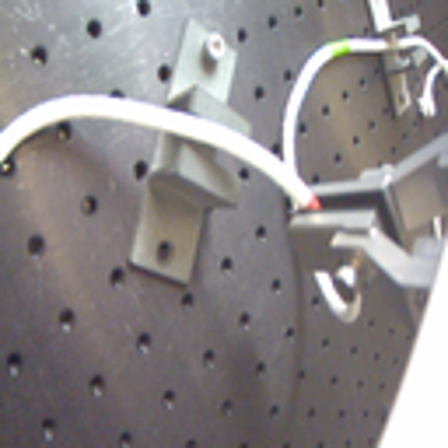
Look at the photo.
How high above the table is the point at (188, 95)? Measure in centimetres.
Around 2.3 centimetres.

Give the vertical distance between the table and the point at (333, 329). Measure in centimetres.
Around 0.0 centimetres.

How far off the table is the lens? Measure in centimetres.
Around 14.1 centimetres.

